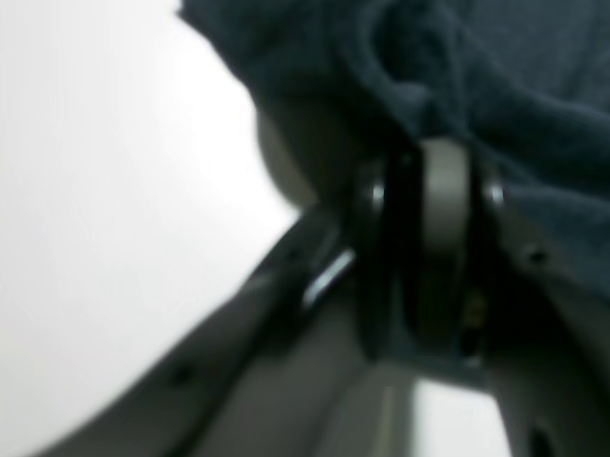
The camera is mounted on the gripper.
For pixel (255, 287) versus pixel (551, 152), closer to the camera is pixel (255, 287).
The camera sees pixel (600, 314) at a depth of 65 millimeters.
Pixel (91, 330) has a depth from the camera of 139 millimeters.
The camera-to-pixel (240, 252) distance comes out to 148 millimeters.
